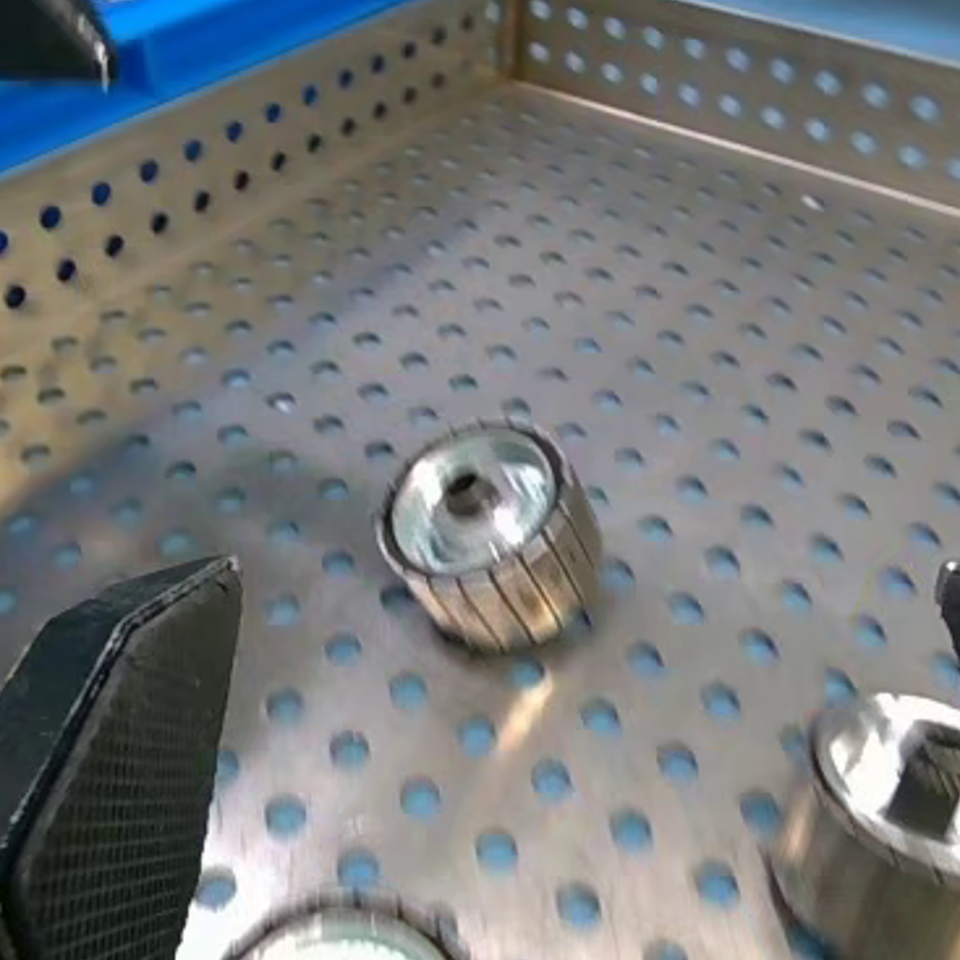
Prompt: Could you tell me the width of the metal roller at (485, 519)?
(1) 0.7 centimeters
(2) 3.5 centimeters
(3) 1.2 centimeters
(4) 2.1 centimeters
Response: 2

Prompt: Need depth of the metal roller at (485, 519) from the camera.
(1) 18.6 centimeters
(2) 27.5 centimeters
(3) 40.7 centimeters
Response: 1

